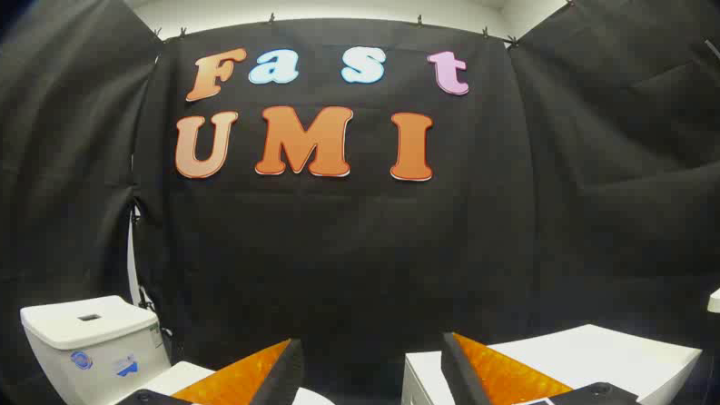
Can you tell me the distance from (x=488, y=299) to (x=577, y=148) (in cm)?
81.9

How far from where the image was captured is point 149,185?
1.197 meters

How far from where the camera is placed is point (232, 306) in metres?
1.137

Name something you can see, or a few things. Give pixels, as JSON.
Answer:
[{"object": "white cabinet", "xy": [583, 365]}]

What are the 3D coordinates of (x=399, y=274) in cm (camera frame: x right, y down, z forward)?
(14.9, 31.8, 110.6)

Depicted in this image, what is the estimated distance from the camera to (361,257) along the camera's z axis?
1115 millimetres

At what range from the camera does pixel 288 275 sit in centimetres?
112.1

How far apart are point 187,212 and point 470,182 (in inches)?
48.71

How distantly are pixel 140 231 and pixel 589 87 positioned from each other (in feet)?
7.218

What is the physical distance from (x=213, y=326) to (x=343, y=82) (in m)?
1.396

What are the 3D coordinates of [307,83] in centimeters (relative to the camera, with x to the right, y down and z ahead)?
(-23.9, -61.1, 122.4)

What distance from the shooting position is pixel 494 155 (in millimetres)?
1176

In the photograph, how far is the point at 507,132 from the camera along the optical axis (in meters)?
1.196

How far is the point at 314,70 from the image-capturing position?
1.239 meters

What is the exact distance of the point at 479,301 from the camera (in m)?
1.091
